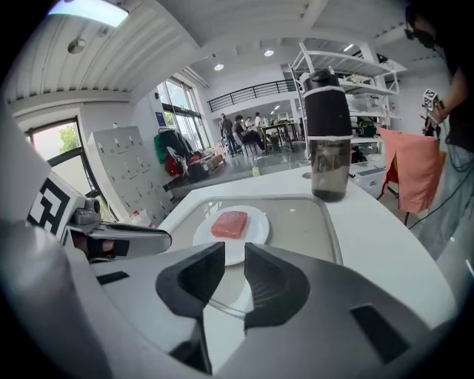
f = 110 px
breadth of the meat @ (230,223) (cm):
6.4
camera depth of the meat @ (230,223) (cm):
20.9
